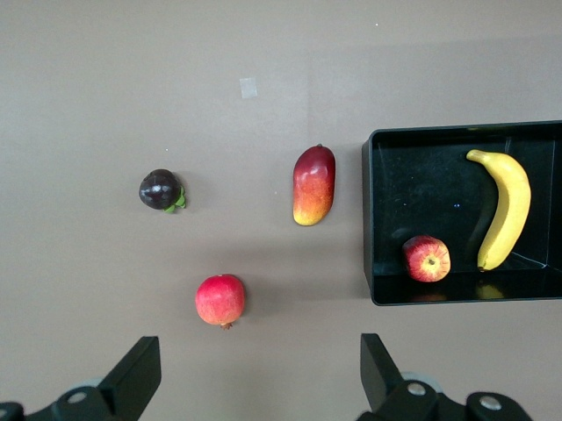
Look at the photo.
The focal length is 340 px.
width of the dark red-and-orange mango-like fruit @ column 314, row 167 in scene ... 6 cm
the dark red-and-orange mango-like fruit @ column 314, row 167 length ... 12 cm
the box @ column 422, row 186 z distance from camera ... 54 cm
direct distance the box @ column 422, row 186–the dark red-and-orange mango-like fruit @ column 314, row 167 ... 19 cm
